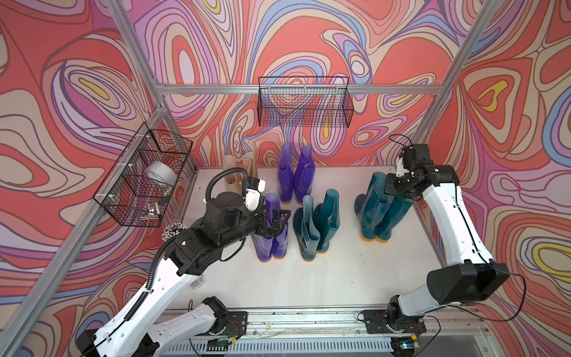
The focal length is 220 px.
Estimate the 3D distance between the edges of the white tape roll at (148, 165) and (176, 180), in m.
0.122
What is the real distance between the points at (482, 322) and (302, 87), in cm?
107.8
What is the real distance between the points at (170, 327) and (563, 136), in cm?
105.4
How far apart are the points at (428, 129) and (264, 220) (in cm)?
95.8
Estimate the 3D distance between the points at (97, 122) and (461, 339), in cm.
133.9
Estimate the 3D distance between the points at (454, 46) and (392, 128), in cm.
36.9
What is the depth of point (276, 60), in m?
0.853
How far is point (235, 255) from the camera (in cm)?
53.4
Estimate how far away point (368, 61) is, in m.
0.865
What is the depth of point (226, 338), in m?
0.712
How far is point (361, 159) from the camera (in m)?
1.248
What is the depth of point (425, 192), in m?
0.526
